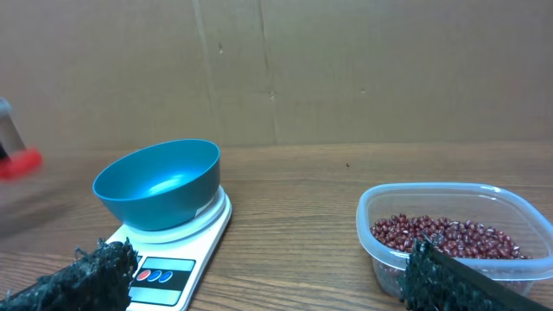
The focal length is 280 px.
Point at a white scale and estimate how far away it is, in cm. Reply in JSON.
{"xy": [175, 250], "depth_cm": 34.2}
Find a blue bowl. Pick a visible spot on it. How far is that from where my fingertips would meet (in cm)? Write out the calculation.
Where the fingertips would meet: at (273, 257), depth ~ 9.5 cm
Blue bowl: at (158, 184), depth ~ 44.6 cm
Forward = object depth - fingertip depth = 44.6 - 9.5 = 35.1 cm
Right of the fingertips ~ -18.4 cm
Down from the fingertips ~ 1.3 cm
Total distance = sqrt(forward**2 + right**2 + down**2) = sqrt(35.1**2 + (-18.4)**2 + 1.3**2) = 39.7 cm
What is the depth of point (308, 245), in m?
0.35
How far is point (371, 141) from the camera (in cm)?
60.1
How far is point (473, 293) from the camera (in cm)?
6.6
